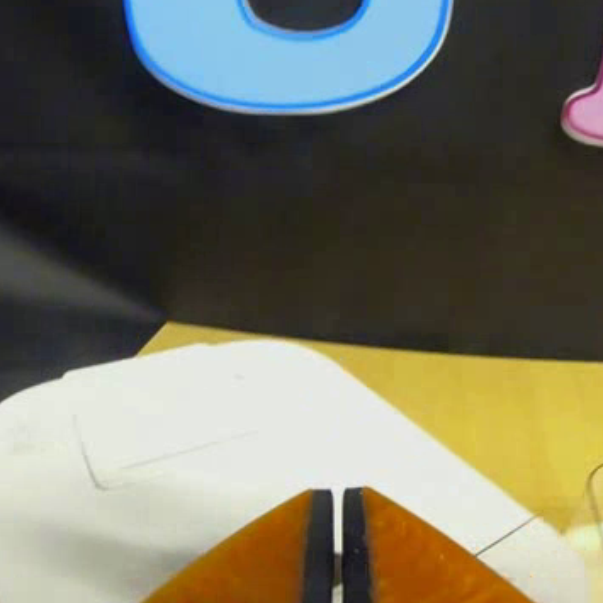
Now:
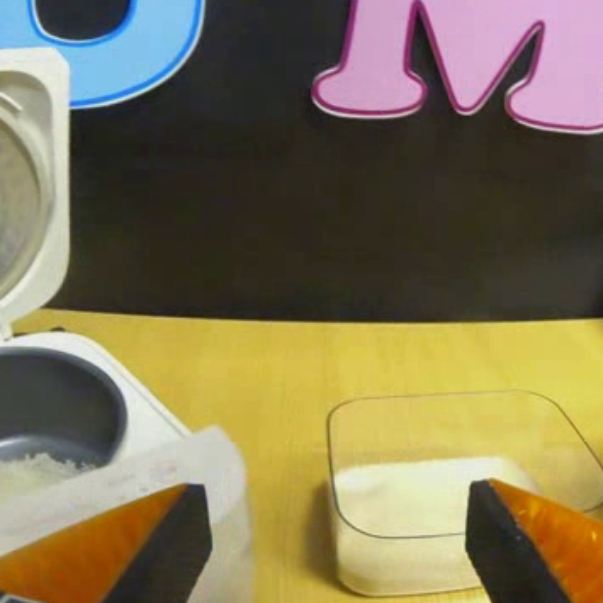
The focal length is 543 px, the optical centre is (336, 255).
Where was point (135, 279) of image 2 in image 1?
[319, 303]
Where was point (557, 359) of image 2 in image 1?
out of view
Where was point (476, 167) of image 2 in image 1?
out of view
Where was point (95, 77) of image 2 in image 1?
[320, 76]
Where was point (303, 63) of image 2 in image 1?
[551, 80]
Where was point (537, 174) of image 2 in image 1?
out of view
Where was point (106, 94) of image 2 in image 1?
[333, 97]
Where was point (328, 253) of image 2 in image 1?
[548, 289]
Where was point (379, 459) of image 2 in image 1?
out of view
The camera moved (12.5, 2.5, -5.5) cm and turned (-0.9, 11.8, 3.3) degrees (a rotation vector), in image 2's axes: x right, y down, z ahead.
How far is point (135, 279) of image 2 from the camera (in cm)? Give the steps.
In image 1: (319, 303)
Lens distortion: too large to triangulate
Depth by eye ≈ 67.7 cm
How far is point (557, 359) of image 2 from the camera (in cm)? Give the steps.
In image 1: out of view, so can't triangulate
Depth by eye ≈ 69.1 cm
